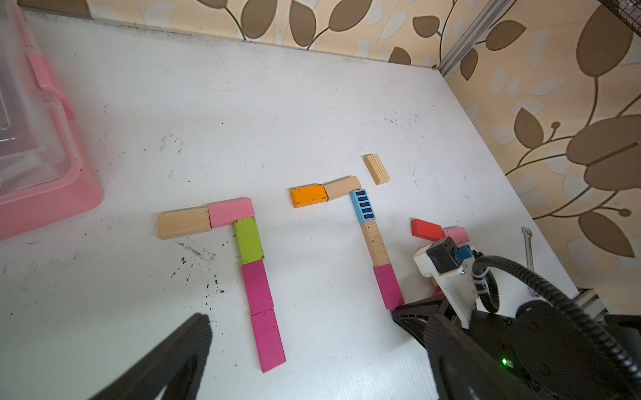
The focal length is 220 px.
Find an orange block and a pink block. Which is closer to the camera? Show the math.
Orange block: pixel (305, 196), depth ≈ 37.1 cm
Pink block: pixel (263, 320), depth ≈ 28.0 cm
Comparison: 28.0 < 37.1
Closer: pink block
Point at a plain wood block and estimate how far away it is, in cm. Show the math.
Location: (181, 222)
Endpoints: (180, 210), (185, 235)
Size in the image = √((185 − 180)² + (235 − 210)²) = 25 px
Real size ≈ 3.3 cm
Depth = focal length × real size / size in the image = 220 × 3.3 / 25 = 29.0 cm
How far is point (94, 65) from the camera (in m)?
0.362
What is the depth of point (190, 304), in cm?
27.2
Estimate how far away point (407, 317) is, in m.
0.328
